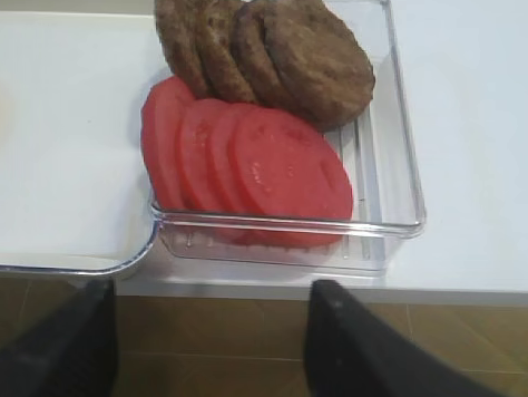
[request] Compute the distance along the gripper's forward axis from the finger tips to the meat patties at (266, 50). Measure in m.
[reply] 0.217 meters.
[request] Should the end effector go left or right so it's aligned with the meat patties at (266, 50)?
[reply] Right.
